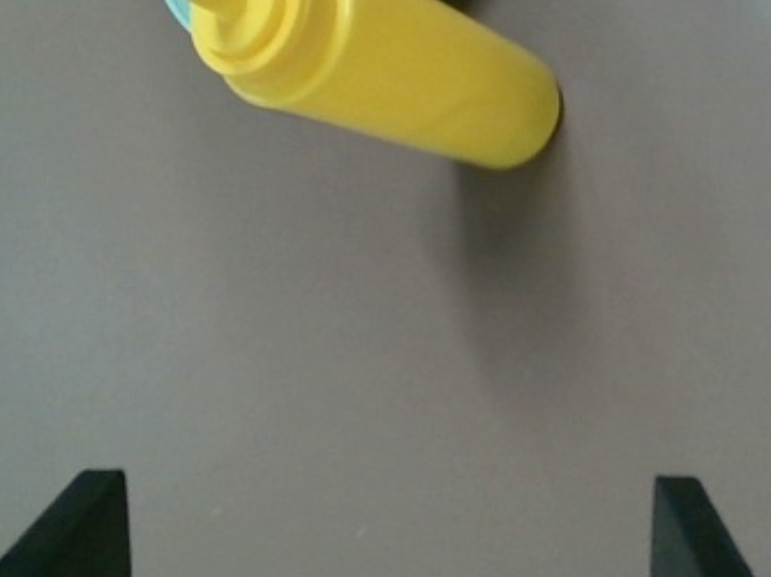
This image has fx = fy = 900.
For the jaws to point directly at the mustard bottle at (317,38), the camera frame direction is up.
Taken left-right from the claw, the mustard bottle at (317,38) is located two centimetres left.
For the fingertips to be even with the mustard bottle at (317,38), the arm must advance six centimetres.
